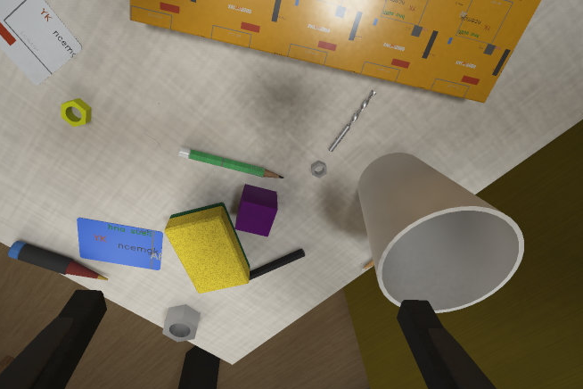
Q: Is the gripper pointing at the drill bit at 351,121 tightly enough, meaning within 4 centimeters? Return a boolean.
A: false
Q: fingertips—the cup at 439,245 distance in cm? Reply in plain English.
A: From the end effector fingertips to the cup at 439,245 it is 22.8 centimeters.
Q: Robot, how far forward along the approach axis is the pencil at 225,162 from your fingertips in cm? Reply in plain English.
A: In the gripper's forward direction, the gap from the tips to the pencil at 225,162 measures 19.8 centimeters.
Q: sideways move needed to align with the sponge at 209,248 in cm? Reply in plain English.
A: Centering the tool tip on the sponge at 209,248 calls for a sideways translation of 4.9 centimeters to the left.
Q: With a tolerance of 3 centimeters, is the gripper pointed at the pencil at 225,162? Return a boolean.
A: false
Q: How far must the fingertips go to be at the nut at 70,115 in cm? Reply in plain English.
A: The separation between the fingertips and the nut at 70,115 measures 25.5 centimeters.
